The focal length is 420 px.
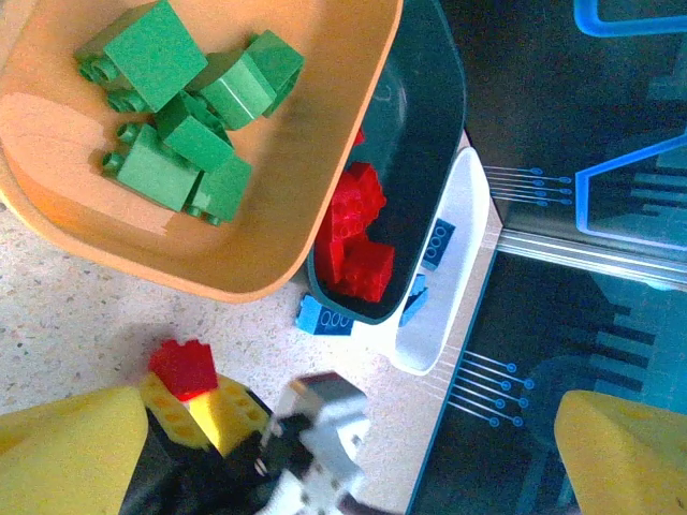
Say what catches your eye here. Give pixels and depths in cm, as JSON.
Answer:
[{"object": "dark teal tub", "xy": [424, 141], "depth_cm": 41.6}, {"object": "white tub", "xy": [462, 269], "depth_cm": 53.0}, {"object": "orange-yellow tub", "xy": [237, 269], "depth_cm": 23.9}]

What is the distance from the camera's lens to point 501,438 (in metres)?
0.793

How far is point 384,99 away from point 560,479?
28.61 inches

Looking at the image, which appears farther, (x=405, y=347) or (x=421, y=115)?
(x=405, y=347)

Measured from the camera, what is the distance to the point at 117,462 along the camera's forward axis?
84mm

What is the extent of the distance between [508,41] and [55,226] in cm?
42.7

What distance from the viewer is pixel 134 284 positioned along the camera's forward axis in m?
0.237

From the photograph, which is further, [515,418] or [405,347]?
[515,418]

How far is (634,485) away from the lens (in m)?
0.069

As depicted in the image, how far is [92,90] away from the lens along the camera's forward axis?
193 mm

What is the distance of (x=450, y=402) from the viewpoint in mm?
857

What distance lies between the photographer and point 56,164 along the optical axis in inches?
7.38

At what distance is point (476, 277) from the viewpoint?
79.8 centimetres

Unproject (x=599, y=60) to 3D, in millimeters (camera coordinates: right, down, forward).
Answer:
(244, -187, 394)

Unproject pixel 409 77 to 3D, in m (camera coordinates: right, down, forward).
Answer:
(0.062, -0.168, 0.389)

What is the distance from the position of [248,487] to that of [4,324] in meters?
0.136

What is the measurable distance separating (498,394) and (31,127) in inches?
33.31

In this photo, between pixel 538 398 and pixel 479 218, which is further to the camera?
pixel 538 398
